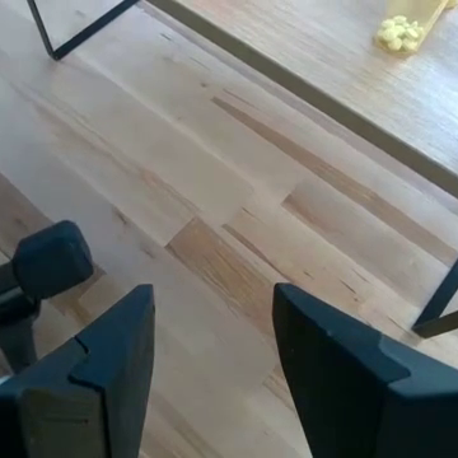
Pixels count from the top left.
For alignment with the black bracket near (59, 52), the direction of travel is left.
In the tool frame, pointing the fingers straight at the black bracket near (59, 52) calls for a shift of 13.4 cm left and 7.7 cm up.
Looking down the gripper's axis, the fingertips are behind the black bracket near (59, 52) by 34.9 cm.
